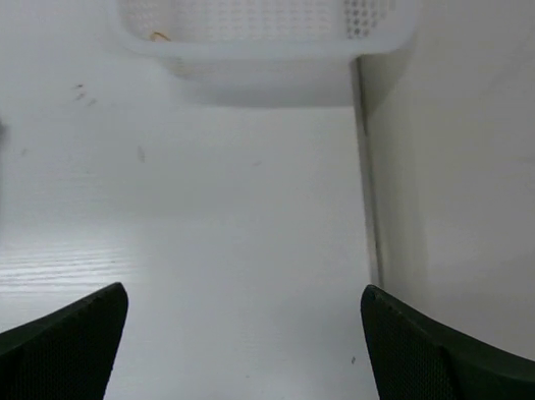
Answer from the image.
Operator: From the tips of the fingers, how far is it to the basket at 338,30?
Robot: 39.2cm
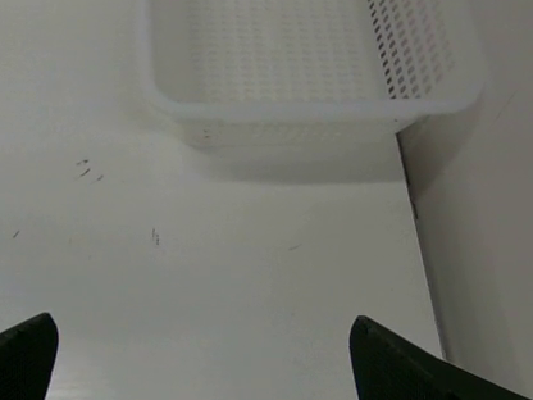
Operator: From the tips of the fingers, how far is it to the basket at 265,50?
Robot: 41.9cm
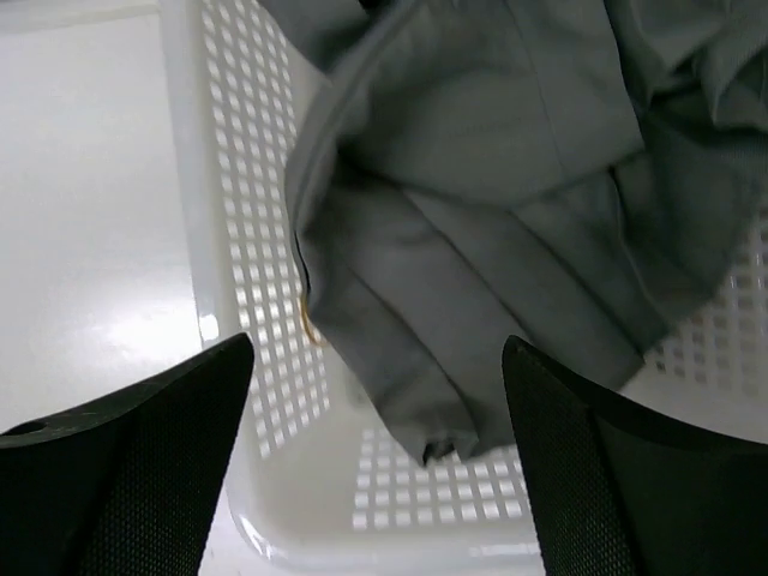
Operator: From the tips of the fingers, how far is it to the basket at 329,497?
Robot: 12.6cm
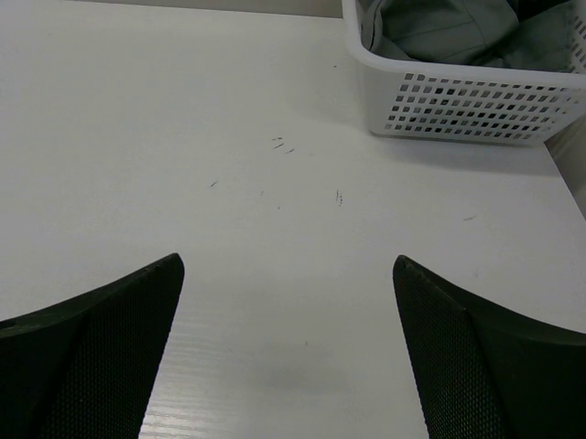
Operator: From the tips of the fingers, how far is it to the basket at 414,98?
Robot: 23.9cm
